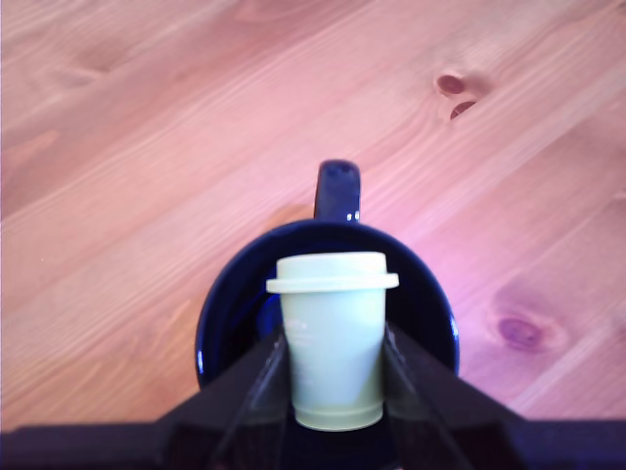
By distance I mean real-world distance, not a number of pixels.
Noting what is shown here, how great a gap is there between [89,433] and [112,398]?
0.184m

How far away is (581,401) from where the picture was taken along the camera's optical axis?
228mm

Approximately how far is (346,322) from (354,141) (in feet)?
0.562

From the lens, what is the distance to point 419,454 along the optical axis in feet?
0.289

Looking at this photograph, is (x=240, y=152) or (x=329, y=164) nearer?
(x=329, y=164)

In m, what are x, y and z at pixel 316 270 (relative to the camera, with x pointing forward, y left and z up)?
(0.106, 0.000, -0.008)

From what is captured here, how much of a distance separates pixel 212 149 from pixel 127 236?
0.067 meters

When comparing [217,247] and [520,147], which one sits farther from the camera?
[520,147]

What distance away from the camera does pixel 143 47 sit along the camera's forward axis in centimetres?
26.7

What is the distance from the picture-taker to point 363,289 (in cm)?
10.6

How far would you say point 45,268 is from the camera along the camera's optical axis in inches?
9.09

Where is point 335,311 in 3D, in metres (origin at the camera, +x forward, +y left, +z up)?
(0.105, -0.005, -0.017)

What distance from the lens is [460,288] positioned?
240 millimetres

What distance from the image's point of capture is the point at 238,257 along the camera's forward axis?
0.467 ft

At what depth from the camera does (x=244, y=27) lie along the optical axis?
0.274 meters

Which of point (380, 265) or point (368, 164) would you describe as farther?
point (368, 164)

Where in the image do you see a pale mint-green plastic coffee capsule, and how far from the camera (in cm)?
(334, 337), 10.6 cm

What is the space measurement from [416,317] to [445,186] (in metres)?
0.121
